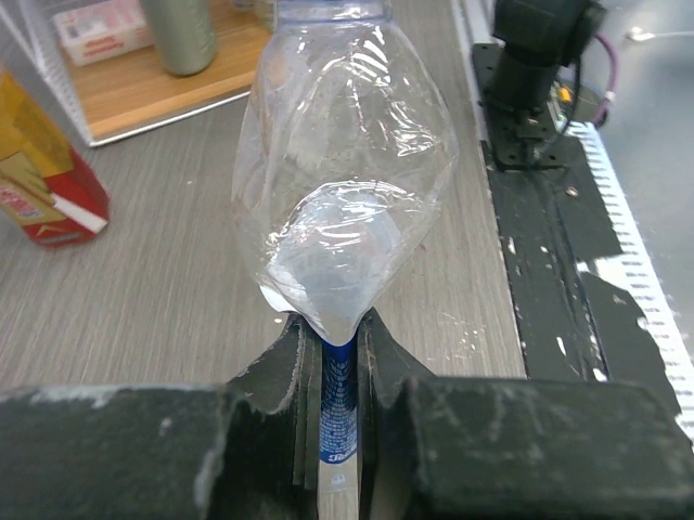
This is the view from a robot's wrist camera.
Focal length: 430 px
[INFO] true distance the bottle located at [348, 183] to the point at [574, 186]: 0.383 meters
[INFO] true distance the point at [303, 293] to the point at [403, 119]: 0.048 meters
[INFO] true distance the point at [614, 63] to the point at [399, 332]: 0.414 meters
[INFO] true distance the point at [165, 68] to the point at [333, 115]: 0.460 meters
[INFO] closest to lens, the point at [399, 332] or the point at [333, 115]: the point at [333, 115]
